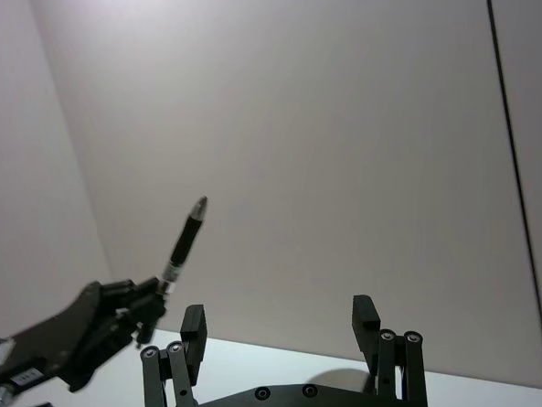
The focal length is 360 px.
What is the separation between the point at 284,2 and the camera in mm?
545

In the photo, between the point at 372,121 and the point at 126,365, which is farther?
the point at 126,365

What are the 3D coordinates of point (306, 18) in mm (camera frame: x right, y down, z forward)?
(54, -278, 537)

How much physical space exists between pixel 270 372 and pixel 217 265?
9.34 inches

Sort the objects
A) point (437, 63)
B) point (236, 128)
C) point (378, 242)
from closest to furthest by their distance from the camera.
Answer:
point (437, 63) < point (378, 242) < point (236, 128)

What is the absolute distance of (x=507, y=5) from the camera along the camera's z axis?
16.54 inches

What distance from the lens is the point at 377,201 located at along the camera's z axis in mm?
546

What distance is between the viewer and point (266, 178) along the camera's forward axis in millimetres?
645

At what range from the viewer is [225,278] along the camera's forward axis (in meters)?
0.741

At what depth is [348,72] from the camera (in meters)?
0.529

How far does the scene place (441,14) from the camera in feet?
1.501

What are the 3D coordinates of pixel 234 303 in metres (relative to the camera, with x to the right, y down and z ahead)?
(-0.075, 0.204, 0.737)

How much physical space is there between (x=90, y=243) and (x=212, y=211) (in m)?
0.387

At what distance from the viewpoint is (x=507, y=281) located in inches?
18.41

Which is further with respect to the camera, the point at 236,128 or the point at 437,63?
the point at 236,128

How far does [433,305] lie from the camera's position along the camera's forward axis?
523mm

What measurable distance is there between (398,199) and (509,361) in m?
0.267

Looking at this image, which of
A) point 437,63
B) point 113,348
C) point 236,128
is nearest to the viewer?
point 113,348

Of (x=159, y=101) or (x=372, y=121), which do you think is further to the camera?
(x=159, y=101)

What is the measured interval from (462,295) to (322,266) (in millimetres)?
216

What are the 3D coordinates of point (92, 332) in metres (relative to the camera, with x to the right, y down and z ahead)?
(-0.150, 0.109, 0.301)

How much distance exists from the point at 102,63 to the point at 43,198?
0.330 metres

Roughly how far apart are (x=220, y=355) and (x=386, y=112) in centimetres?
52.9
